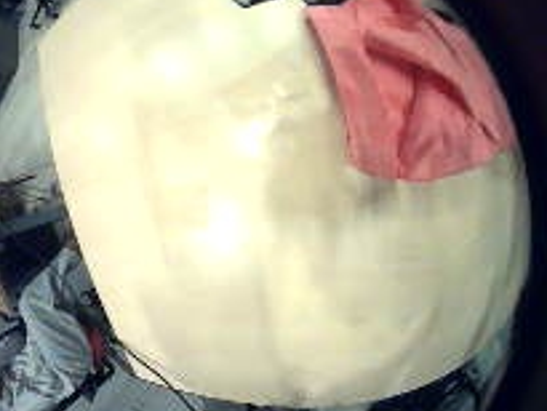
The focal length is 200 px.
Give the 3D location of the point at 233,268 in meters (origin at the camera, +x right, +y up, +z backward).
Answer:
(-0.040, -0.068, -0.211)

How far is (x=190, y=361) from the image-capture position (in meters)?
0.24

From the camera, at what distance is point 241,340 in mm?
229

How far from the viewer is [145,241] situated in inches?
8.18

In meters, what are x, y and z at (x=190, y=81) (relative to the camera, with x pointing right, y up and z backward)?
(-0.070, 0.130, -0.179)

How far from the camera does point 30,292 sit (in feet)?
1.05

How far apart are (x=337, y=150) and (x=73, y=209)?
0.36 m

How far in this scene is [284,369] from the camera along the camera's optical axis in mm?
235

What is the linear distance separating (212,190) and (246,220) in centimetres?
4.6

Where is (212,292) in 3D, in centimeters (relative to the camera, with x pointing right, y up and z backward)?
(-6.6, -10.3, -21.7)

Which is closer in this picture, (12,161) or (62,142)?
(62,142)

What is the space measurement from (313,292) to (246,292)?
0.07m

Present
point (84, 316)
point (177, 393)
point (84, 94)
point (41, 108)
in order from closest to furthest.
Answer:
point (84, 94) → point (177, 393) → point (84, 316) → point (41, 108)

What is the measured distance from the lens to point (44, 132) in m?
0.86

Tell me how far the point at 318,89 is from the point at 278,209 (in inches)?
4.59

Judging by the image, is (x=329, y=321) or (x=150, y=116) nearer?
(x=150, y=116)

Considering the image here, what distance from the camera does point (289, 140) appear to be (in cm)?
19.0

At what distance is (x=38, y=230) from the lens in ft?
2.72

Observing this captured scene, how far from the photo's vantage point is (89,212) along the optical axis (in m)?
0.20

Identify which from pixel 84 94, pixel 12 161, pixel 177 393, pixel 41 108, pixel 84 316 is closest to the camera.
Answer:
pixel 84 94

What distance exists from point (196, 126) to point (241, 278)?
0.552ft

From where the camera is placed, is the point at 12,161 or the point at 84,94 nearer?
the point at 84,94

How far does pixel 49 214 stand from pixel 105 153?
0.94 meters
